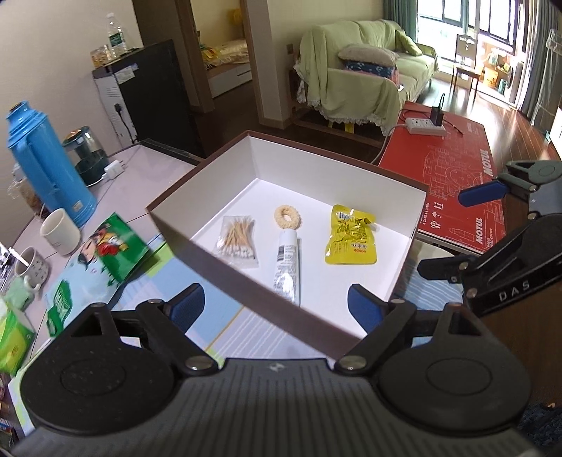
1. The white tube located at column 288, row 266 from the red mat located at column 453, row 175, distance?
60.5 cm
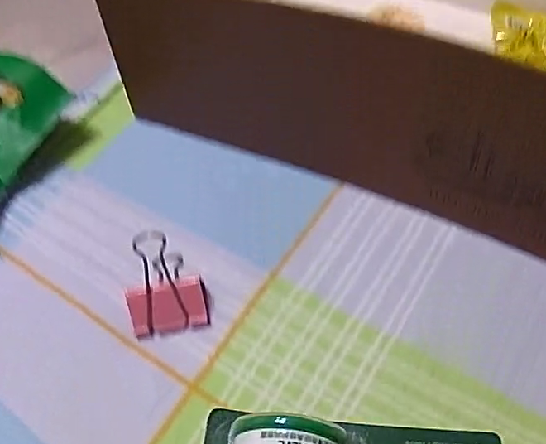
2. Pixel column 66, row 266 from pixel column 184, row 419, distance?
13.0 cm
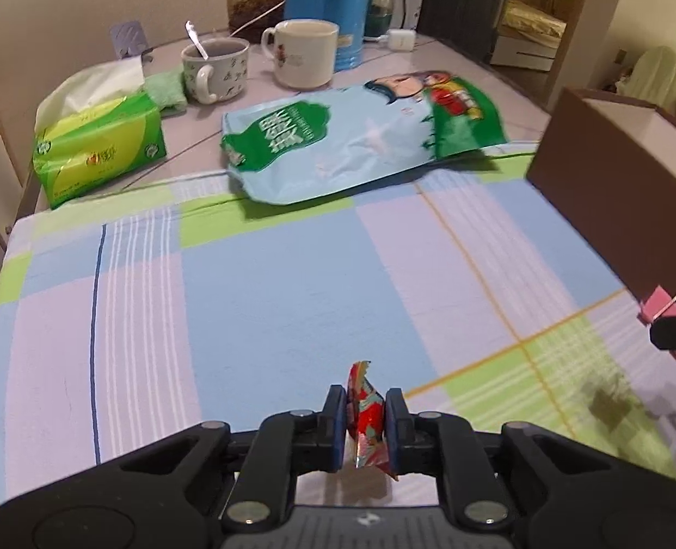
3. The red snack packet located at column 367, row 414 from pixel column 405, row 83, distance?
35.4 cm
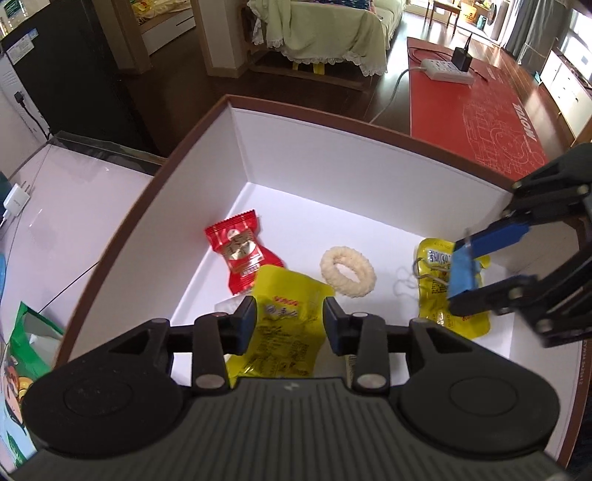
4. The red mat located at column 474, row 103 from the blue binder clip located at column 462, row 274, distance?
64.3 cm
